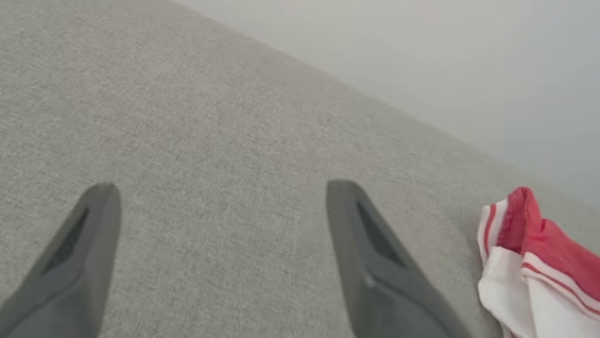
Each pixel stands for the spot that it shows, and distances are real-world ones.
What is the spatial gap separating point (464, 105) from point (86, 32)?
544 millimetres

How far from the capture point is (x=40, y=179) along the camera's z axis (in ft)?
0.779

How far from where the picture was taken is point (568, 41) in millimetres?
679

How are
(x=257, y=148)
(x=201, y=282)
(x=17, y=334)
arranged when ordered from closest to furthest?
(x=17, y=334) < (x=201, y=282) < (x=257, y=148)

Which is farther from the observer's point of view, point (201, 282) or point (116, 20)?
point (116, 20)

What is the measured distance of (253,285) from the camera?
0.247 meters

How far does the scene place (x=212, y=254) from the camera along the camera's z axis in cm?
24.9

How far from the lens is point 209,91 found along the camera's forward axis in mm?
355

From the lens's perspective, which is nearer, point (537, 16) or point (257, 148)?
point (257, 148)

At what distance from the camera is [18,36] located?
1.046 feet

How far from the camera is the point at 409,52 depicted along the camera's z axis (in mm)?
713

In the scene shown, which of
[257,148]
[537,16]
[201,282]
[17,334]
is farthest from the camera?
[537,16]

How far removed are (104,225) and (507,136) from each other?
745 mm

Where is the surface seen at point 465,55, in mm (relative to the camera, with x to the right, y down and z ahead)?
(215, -149, 705)

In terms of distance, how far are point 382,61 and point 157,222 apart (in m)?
0.538

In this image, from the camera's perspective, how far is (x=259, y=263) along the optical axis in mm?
257

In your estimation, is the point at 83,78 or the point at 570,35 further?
the point at 570,35

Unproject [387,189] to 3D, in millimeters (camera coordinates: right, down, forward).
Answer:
(55, 13, 351)

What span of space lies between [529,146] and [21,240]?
0.707 metres

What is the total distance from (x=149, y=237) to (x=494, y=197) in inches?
10.92

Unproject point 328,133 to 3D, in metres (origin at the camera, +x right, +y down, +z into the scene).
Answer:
(0.020, -0.026, 0.381)

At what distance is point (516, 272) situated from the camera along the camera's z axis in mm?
299

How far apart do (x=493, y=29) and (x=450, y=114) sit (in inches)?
5.12
